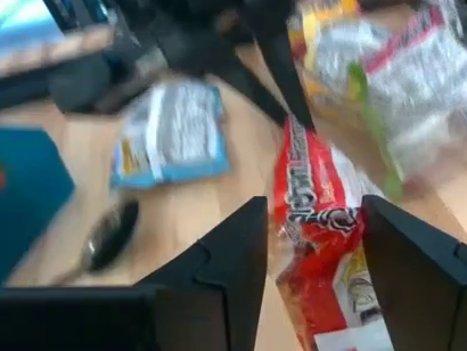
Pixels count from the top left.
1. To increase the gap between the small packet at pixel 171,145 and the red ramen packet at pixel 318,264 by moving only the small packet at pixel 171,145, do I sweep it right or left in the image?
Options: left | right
left
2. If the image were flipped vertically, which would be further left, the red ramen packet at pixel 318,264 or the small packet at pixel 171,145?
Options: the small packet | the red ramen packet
the small packet
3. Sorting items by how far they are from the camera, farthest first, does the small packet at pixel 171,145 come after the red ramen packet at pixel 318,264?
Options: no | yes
no
